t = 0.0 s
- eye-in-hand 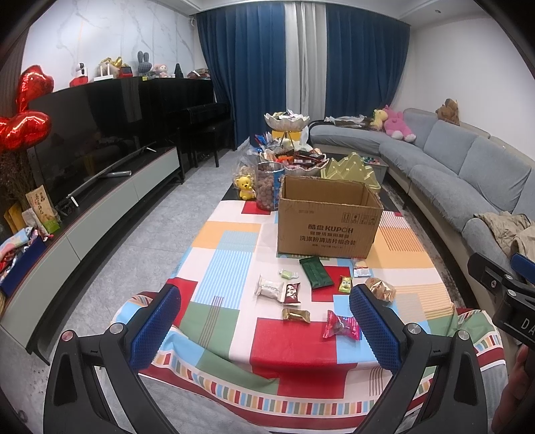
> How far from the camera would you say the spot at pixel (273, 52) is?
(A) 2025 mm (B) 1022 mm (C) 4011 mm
(A)
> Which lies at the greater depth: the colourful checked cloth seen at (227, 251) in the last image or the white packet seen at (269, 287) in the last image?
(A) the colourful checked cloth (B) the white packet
(A)
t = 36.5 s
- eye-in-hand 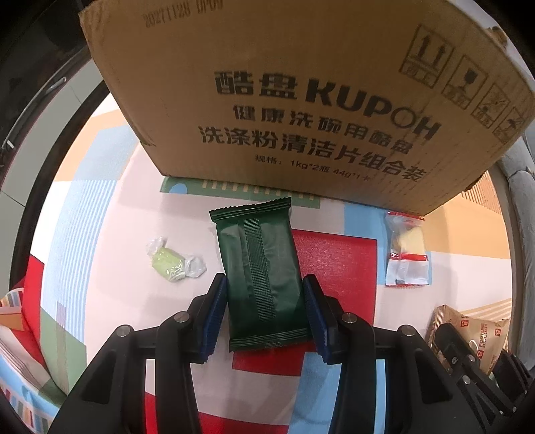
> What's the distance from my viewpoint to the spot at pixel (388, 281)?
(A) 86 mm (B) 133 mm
(B)
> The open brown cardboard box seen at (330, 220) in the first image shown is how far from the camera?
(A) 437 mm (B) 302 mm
(A)
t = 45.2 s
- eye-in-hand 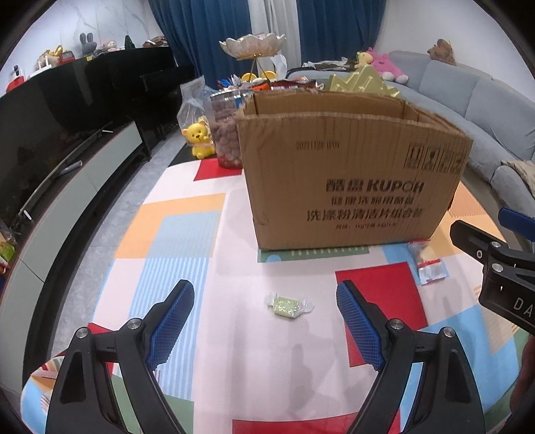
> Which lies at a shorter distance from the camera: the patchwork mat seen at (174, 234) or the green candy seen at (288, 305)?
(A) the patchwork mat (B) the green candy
(B)
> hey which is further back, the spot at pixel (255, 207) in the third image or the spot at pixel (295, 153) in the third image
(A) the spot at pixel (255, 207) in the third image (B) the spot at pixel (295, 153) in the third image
(A)
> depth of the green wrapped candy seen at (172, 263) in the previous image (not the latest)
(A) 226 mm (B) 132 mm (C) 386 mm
(B)
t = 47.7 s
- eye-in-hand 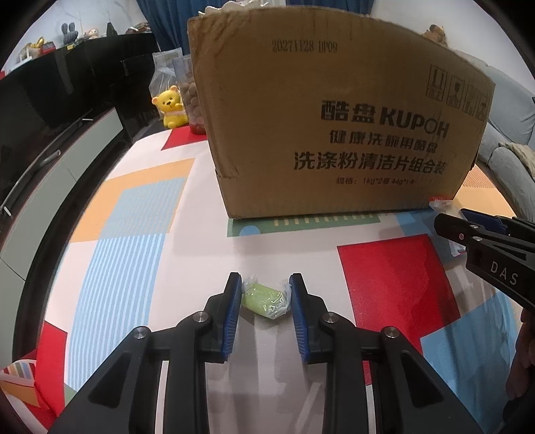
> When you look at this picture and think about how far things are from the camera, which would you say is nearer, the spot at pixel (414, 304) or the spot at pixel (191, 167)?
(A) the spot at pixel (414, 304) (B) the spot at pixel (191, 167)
(A)
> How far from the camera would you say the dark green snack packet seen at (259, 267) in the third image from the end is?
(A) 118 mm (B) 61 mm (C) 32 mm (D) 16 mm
(A)
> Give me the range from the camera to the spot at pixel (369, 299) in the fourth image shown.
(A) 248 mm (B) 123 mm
(B)
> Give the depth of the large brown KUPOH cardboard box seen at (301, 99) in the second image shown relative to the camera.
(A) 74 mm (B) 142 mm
(A)
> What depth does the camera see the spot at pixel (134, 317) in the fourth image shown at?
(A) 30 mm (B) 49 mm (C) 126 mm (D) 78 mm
(C)
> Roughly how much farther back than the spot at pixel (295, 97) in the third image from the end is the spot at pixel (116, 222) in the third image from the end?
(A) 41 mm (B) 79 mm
(B)
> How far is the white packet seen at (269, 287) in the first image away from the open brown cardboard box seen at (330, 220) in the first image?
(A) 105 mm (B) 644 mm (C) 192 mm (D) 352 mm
(C)
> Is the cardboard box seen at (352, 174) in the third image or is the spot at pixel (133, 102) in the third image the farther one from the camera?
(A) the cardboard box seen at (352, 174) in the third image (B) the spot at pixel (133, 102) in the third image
(B)
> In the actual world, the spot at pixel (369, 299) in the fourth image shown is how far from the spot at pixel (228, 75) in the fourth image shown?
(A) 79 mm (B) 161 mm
(B)
